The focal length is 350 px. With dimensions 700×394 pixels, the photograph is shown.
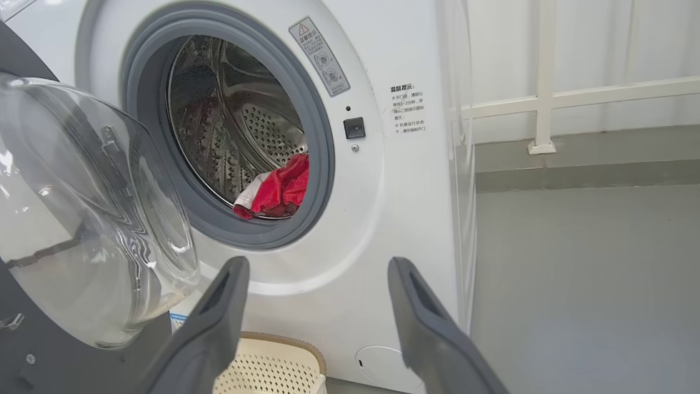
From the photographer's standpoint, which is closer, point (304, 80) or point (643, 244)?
point (304, 80)

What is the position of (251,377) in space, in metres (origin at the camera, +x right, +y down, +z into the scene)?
(-0.174, 0.323, 0.591)

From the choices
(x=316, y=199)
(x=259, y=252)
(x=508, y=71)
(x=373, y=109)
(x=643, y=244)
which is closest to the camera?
(x=373, y=109)

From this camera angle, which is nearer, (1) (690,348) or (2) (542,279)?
(1) (690,348)

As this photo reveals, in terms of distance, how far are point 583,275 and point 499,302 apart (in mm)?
179

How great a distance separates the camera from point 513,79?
3.215 feet

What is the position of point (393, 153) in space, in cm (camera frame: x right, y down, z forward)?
(4.3, -4.4, 35.7)

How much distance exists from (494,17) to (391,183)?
2.533ft

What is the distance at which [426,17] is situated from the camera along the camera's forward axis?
11.60 inches

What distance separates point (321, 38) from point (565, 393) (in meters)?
0.584

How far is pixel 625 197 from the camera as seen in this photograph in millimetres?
908

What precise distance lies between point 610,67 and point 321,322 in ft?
3.101

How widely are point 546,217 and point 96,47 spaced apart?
97.5cm

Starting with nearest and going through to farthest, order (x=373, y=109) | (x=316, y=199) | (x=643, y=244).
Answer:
(x=373, y=109) < (x=316, y=199) < (x=643, y=244)

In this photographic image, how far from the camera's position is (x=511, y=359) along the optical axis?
58.5 centimetres

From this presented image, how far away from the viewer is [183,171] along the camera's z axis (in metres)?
0.533

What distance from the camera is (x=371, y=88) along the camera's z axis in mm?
345

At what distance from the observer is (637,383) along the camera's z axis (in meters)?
0.516

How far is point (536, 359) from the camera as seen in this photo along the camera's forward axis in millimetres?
579

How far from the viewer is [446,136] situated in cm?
34.0

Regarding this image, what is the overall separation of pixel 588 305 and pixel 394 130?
0.558m

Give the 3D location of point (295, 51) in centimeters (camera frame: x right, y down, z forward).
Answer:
(-5.6, -14.8, 35.2)

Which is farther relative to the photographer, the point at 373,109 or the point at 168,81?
the point at 168,81
